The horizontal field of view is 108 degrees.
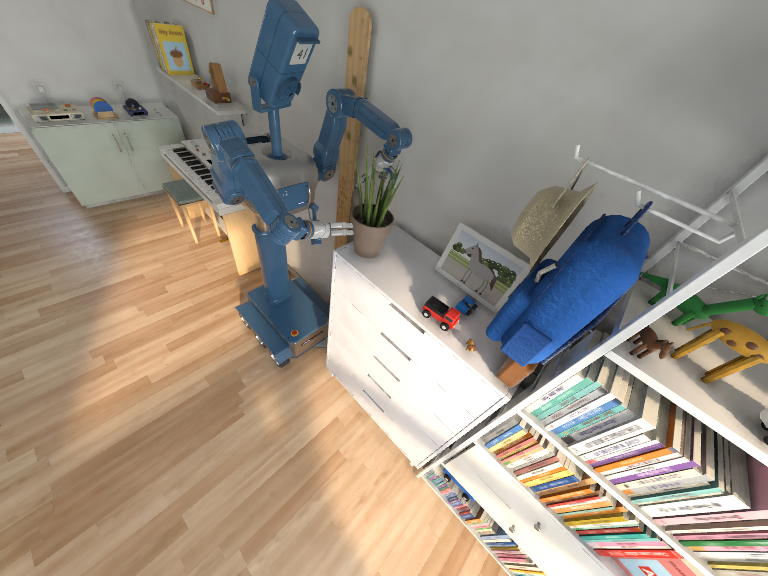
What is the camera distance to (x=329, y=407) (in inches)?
70.95

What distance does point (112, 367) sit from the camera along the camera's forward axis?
1728 mm

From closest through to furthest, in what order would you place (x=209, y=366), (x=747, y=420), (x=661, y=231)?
(x=747, y=420) → (x=661, y=231) → (x=209, y=366)

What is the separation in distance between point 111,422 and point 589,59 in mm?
2547

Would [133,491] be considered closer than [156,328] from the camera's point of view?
Yes

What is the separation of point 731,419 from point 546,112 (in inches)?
31.38

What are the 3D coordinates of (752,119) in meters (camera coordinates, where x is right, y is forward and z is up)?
(0.736, 0.554, 0.337)

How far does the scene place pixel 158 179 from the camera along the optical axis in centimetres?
282.9

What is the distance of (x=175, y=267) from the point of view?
233.8 cm

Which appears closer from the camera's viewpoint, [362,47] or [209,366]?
[362,47]

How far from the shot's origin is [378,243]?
1.075m

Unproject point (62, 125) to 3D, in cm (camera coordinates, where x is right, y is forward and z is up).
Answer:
(-253.3, 218.2, 128.0)

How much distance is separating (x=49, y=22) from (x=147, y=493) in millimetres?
3409

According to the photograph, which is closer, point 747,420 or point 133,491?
point 747,420

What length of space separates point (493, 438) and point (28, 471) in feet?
7.157

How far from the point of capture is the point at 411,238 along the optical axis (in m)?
1.286

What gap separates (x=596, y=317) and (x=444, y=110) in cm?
81.0

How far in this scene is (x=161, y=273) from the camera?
227.1cm

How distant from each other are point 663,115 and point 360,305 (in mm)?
1034

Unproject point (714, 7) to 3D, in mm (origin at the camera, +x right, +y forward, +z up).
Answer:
(630, 528, 535)

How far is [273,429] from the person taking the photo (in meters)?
1.659

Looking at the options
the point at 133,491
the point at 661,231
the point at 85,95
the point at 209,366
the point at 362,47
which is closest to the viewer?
the point at 661,231

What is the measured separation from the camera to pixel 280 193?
1.167m
